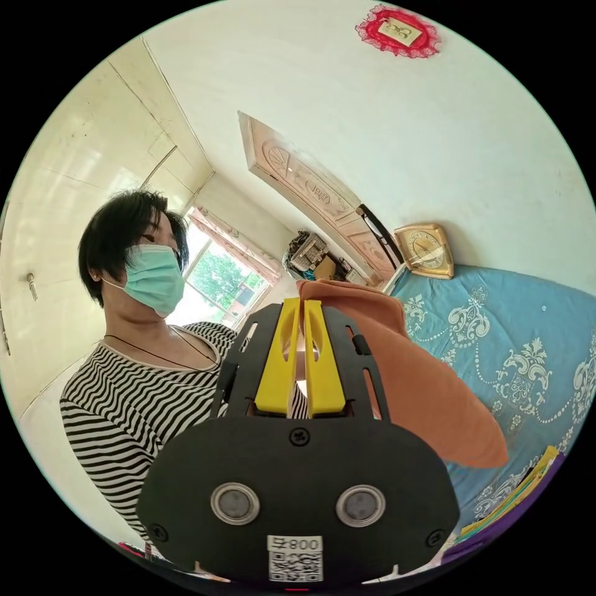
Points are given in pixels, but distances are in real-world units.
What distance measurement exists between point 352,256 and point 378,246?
675 mm

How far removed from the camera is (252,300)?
11.513 feet

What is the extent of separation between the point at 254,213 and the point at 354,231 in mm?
2089

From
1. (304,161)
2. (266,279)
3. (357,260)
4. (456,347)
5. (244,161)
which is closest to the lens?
(456,347)

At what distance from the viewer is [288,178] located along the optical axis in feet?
5.458

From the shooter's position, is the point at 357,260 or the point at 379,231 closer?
the point at 379,231

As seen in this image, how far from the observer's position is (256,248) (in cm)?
310.9

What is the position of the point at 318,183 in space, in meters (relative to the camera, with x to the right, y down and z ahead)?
(0.164, -1.113, 1.405)

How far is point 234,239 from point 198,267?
104.5 centimetres

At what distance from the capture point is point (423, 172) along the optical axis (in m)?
0.556

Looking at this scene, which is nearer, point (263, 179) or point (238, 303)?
point (263, 179)

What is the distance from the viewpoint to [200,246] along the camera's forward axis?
3.160m

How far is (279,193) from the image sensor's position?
1.982 metres

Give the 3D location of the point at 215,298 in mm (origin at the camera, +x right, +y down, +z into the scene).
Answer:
(-1831, -83, 3445)

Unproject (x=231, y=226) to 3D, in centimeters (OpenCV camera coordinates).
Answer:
(-131.0, -143.1, 296.4)

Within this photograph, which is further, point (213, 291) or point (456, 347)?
point (213, 291)

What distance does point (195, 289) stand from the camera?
3345 mm

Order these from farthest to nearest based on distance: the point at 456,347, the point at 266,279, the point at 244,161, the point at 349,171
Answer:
the point at 266,279 → the point at 244,161 → the point at 349,171 → the point at 456,347

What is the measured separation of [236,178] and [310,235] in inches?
62.67

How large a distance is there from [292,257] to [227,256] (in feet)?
5.147

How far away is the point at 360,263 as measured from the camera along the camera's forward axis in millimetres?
2402

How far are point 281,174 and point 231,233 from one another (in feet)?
5.498

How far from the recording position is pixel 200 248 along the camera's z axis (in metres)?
3.171
